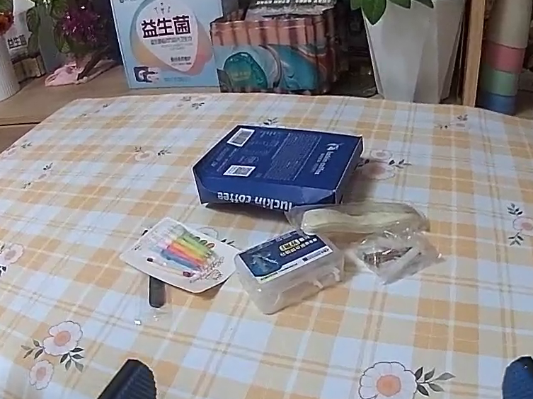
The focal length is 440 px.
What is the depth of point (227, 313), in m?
0.34
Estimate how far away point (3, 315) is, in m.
0.33
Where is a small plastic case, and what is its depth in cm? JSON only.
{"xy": [292, 267], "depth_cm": 33.8}
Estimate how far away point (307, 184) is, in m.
0.40
